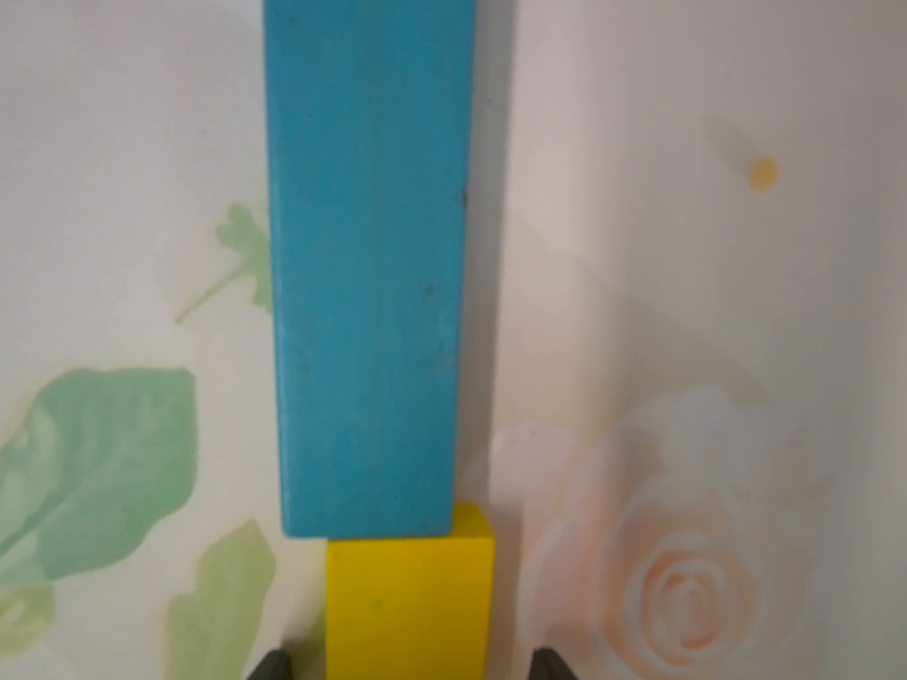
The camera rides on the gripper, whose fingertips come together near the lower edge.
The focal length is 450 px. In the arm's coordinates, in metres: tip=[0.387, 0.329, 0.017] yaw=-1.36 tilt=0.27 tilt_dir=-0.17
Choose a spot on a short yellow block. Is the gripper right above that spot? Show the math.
Short yellow block: pixel (409, 649)
Spot straight below the gripper: (415, 656)
Error right in the picture ≈ -0.003 m
Error up in the picture ≈ 0.011 m
Picture right, in the arm's axes = (cos(yaw), sin(yaw)) = (cos(-1.36), sin(-1.36)) = (0.209, -0.978)
Picture up, in the arm's axes = (-sin(yaw), cos(yaw)) = (0.978, 0.209)
Move = error right · picture right + error up · picture up = -0.003 · (0.209, -0.978) + 0.011 · (0.978, 0.209) = (0.010, 0.005) m
New position = tip + move = (0.387, 0.329) + (0.010, 0.005) = (0.397, 0.334) m
Length of the move = √(0.010² + 0.005²) = 0.011 m
Lined up (within 0.02 m)? 0.011 < 0.02, so yes
